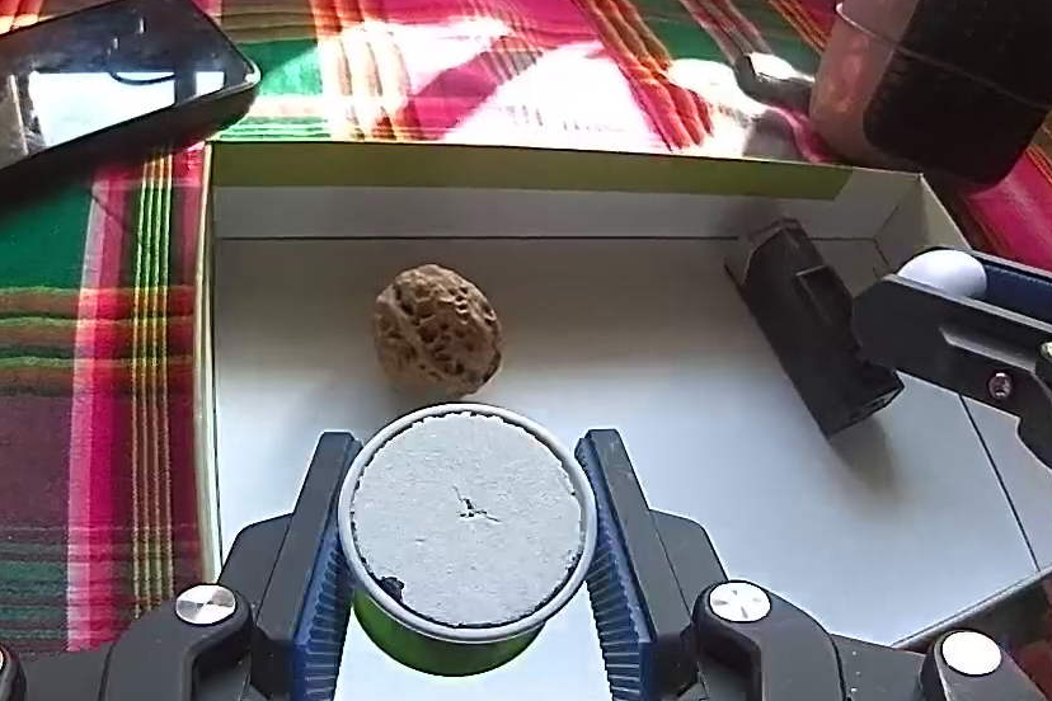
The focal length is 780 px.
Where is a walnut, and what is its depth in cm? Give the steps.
Pixel: (435, 321)
Opposite edges: (373, 340), (500, 324)
Size in pixels = √((500 - 373)² + (340 - 324)²) = 128 px
True size ≈ 2.9 cm
Depth = focal length × true size / size in pixels = 780 × 2.9 / 128 = 17.7 cm
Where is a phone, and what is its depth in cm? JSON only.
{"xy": [8, 112], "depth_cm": 20.8}
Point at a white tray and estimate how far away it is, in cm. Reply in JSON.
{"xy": [886, 535], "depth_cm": 18.7}
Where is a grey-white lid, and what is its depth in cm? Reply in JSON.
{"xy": [463, 528], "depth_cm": 9.6}
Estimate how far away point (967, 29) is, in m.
0.252
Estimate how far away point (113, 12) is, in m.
0.252
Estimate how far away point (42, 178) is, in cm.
20.4
